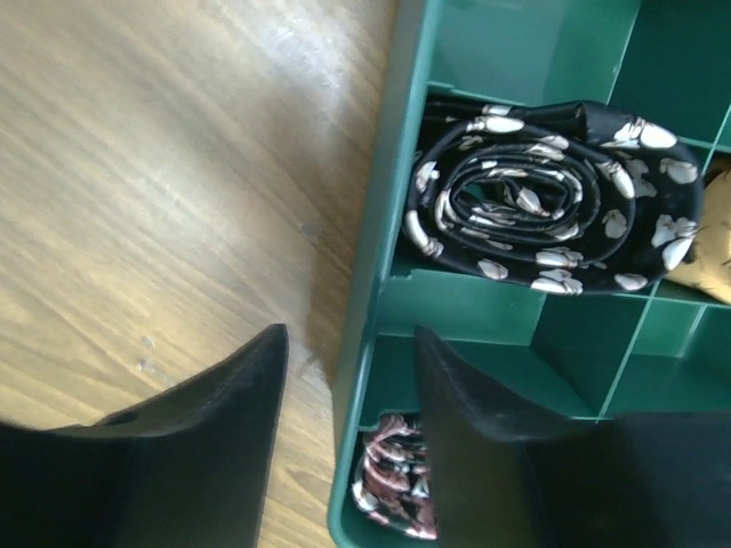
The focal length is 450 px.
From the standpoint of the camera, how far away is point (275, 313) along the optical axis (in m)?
0.226

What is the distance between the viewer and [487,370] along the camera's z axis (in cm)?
22.6

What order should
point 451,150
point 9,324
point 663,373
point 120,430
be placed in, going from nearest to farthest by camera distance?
point 120,430 < point 451,150 < point 9,324 < point 663,373

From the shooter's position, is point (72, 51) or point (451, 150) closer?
point (451, 150)

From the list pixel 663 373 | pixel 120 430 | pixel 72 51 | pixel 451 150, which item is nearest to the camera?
pixel 120 430

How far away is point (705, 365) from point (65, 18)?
36.5 centimetres

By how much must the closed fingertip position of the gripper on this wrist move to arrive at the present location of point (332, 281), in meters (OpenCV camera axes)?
(-0.011, -0.018, 0.076)

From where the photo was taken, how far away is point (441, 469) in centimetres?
9.7

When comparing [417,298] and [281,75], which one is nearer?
[281,75]

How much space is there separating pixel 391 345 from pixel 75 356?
6.12 inches

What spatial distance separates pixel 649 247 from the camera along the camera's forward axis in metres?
0.164

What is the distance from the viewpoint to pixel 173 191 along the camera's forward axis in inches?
7.77

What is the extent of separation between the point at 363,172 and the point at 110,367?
0.518ft

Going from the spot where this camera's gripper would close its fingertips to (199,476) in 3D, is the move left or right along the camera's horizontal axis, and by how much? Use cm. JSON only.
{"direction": "left", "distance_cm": 2.2}

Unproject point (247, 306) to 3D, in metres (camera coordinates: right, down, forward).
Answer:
(-0.060, 0.013, 0.222)

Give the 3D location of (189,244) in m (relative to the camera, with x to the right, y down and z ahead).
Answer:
(-0.083, -0.016, 0.207)

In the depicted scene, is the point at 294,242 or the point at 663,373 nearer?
the point at 294,242

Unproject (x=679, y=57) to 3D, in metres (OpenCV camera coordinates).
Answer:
(0.126, -0.090, 0.180)

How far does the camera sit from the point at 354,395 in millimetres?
150

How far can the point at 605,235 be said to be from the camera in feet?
0.532

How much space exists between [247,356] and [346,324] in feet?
0.354

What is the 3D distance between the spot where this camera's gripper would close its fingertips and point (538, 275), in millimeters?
71

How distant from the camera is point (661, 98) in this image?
7.32 inches

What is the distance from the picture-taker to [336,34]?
186 millimetres

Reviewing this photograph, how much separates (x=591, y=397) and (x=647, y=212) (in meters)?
0.088

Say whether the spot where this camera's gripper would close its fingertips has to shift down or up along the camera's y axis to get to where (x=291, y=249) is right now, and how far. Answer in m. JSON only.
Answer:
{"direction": "up", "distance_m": 0.033}

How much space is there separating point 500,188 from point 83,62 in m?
0.173
